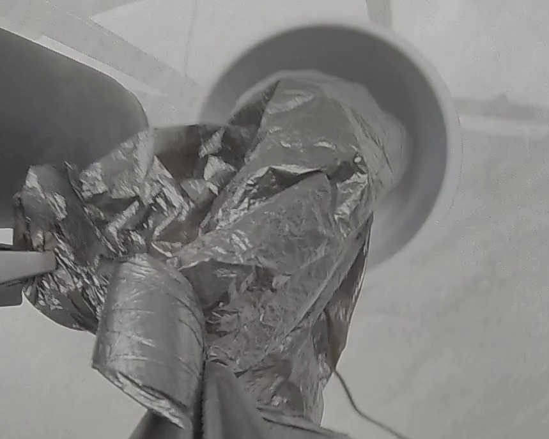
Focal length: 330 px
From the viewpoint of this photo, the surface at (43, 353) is 71.8 cm away.
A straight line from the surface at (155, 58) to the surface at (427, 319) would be 62.4 cm long.
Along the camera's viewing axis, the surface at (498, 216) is 39.0 cm out.
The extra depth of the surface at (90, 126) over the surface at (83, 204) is 24.7 cm.
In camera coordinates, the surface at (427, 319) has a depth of 41.8 cm.
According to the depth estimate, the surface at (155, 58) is 56.6 cm from the camera.
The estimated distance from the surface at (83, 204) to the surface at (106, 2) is 72.3 cm.
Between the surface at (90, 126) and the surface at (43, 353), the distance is 68.4 cm.
